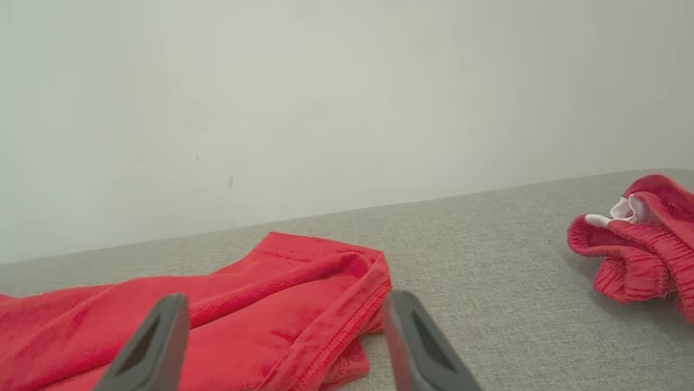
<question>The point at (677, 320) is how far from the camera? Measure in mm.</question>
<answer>258 mm</answer>
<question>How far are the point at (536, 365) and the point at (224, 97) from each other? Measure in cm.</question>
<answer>47.3 cm</answer>
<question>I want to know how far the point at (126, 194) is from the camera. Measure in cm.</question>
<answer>62.3 cm</answer>
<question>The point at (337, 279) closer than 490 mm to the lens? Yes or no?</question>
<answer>yes</answer>
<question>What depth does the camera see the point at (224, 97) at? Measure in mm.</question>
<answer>596 mm</answer>
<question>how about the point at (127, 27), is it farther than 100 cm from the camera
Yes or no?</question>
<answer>no</answer>
